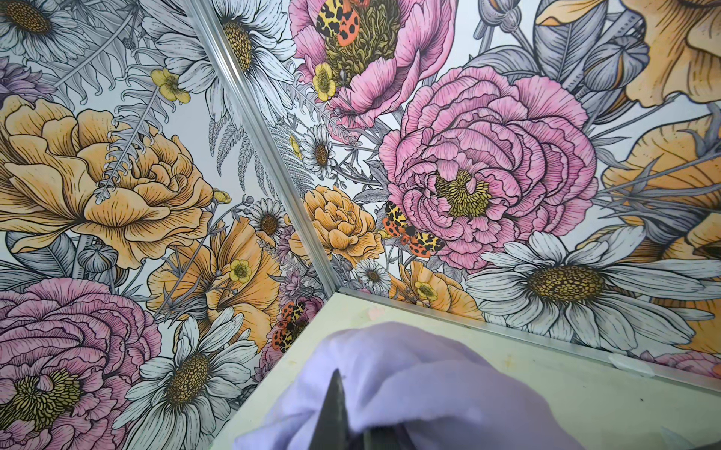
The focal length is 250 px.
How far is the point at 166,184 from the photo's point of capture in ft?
1.77

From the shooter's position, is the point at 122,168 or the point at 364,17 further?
the point at 122,168

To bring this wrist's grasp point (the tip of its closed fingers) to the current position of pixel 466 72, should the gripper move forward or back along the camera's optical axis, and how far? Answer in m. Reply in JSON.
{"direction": "forward", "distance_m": 0.270}

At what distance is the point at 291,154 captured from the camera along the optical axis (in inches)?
26.69

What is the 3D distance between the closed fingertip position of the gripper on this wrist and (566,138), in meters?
0.41

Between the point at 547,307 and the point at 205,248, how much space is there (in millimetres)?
742

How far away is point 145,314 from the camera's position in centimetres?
52.3

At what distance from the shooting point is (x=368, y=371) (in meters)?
0.09

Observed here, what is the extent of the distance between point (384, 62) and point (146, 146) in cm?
48.9

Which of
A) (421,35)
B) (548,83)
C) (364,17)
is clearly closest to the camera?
(548,83)

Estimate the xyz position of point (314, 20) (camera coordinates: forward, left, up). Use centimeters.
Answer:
(45.1, 6.9, 36.4)

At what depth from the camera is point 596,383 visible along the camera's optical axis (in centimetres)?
41.7

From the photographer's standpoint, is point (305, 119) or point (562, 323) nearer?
point (562, 323)

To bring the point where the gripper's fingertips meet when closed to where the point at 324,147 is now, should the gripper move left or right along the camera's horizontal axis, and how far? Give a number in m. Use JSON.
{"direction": "left", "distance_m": 0.069}

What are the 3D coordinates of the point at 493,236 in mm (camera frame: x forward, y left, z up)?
(471, -262, 3)

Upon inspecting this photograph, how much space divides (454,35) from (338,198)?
402 millimetres

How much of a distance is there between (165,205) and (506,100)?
2.144 feet

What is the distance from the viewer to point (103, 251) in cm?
47.2

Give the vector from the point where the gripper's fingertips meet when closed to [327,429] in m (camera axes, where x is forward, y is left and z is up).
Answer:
(-0.029, 0.006, 0.004)

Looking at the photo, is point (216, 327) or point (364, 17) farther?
point (216, 327)

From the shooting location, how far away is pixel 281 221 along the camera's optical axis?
75.3 cm

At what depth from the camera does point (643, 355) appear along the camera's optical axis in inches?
16.89

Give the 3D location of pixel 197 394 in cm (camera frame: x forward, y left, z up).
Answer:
(60.4, 37.3, -34.9)

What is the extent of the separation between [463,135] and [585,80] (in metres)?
0.15

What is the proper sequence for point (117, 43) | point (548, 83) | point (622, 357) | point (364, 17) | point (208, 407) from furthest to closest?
point (208, 407)
point (117, 43)
point (622, 357)
point (364, 17)
point (548, 83)

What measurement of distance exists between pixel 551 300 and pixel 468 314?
0.18 meters

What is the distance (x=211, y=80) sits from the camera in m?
0.59
